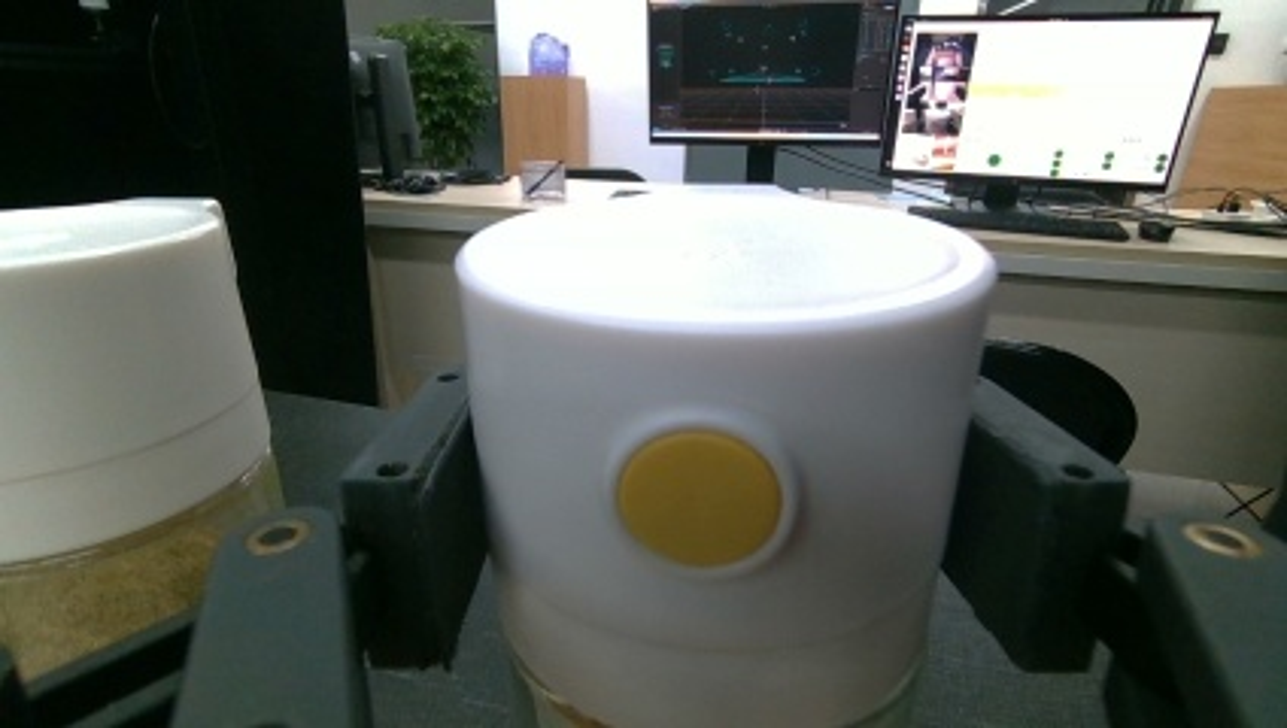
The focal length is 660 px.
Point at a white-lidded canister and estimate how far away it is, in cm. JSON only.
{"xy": [726, 341], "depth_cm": 5.5}
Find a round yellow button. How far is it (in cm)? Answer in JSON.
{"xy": [699, 492], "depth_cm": 6.0}
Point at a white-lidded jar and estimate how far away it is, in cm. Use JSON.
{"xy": [135, 453], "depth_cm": 10.9}
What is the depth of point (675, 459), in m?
0.059
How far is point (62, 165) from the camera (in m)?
1.174
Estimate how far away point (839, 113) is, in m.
1.628
